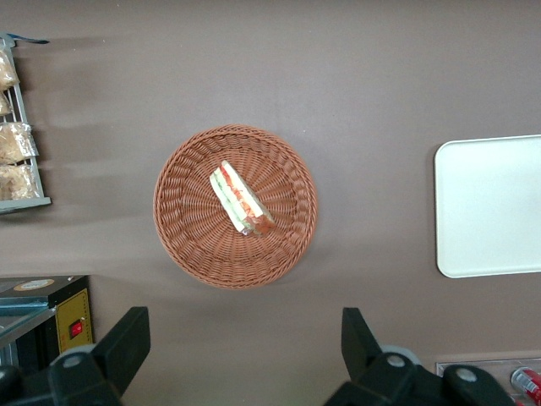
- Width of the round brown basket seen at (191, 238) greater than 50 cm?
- no
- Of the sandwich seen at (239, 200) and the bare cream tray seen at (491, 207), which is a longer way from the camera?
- the bare cream tray
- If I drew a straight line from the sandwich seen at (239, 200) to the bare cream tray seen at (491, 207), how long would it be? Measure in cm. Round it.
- 49 cm
